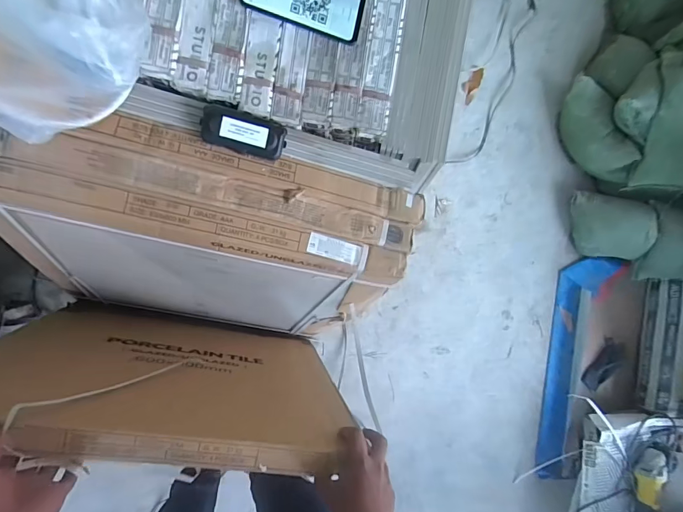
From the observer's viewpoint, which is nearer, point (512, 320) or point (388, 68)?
point (388, 68)

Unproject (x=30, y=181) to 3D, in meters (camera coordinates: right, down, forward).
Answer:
(-0.380, -0.091, 0.488)

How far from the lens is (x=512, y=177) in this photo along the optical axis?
1.304 metres

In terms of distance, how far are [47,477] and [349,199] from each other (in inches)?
20.63

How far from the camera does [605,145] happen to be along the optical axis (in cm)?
127.2

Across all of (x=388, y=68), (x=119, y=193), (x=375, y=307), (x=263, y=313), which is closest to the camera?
(x=119, y=193)

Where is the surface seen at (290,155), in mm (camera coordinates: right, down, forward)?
(-72, -139, 559)

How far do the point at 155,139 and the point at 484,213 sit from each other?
40.98 inches

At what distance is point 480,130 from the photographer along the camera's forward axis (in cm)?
127.0

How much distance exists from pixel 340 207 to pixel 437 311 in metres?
0.762

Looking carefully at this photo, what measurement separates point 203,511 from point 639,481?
127.4cm

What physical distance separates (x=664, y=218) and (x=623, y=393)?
616 millimetres

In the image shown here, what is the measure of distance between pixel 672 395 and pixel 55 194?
68.20 inches

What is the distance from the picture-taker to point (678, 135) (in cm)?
116.8

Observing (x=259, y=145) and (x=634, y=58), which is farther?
(x=634, y=58)

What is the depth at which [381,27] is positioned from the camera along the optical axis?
1.909 feet

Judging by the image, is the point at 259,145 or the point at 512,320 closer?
the point at 259,145

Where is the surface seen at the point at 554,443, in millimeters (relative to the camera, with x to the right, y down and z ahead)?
(710, 627, 1319)

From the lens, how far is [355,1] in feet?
1.807

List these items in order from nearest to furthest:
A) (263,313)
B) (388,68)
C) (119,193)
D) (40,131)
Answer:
(40,131) < (119,193) < (388,68) < (263,313)

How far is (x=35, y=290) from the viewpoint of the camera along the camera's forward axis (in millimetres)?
954

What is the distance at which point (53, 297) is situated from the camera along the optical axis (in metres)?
0.952

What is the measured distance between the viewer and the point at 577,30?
1329 millimetres
